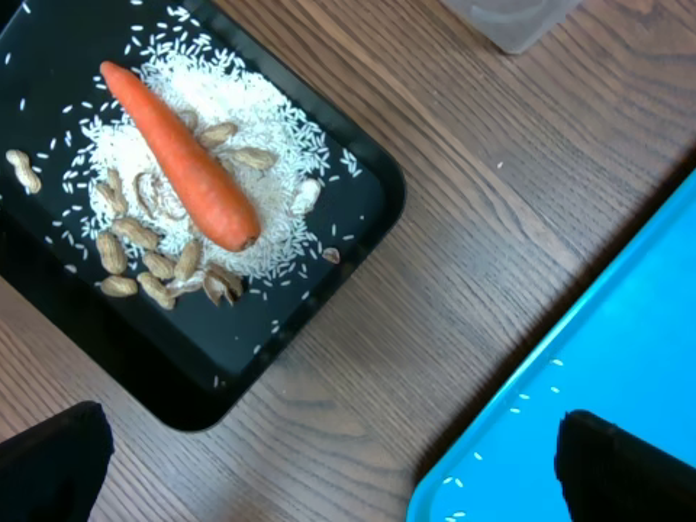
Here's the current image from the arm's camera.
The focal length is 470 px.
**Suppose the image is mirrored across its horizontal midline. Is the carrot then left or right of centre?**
Left.

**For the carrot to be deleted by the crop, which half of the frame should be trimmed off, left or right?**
Left.

